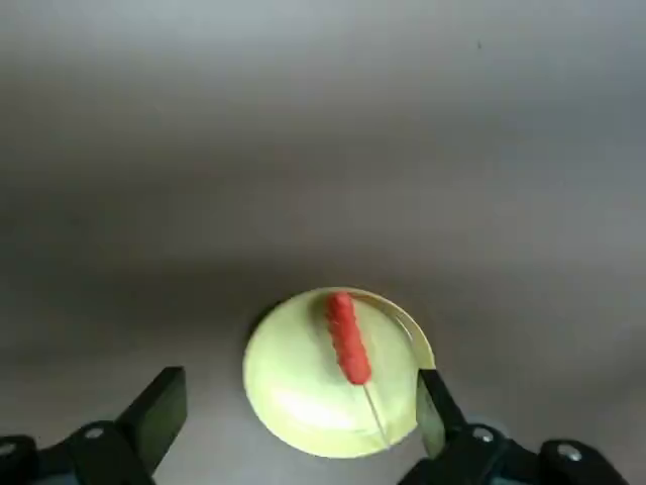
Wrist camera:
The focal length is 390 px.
[INFO] the point at <108, 163> range from camera: 35.8 cm
[INFO] distance from the point at <599, 173> to the sausages at <348, 338>: 26.8 cm
[INFO] depth reading for the sausages at <348, 338>: 35.9 cm
[INFO] the point at <617, 386> depth: 39.3 cm
[INFO] Distance (the point at <617, 386>, the point at <108, 163>): 54.2 cm
[INFO] the point at <420, 248> distance from lens: 36.6 cm
[INFO] the point at <420, 248> / the point at <366, 260> distance: 5.1 cm
[INFO] range to the point at <386, 214>: 36.0 cm
